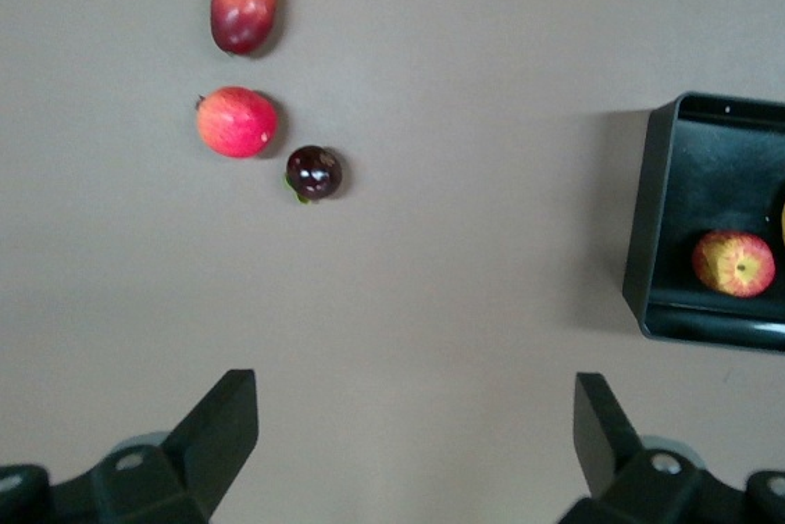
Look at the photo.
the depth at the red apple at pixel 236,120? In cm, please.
Somewhere near 56.0 centimetres.

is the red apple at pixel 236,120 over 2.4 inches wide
Yes

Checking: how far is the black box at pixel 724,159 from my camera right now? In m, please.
0.602 metres or so.

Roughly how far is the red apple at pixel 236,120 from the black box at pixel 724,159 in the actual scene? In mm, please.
approx 534 millimetres

